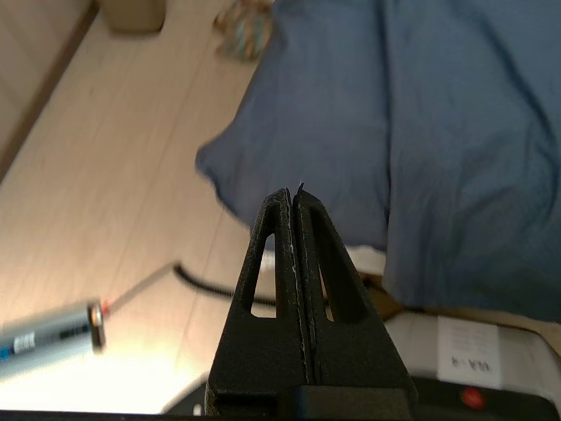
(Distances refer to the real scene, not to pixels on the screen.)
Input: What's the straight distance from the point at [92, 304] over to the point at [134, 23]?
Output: 0.774 m
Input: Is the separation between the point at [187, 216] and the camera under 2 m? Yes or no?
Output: yes
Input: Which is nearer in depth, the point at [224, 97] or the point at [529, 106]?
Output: the point at [529, 106]
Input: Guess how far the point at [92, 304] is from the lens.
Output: 0.837 m
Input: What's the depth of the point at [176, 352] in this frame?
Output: 0.818 m
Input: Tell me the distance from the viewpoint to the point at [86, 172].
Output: 0.926 m
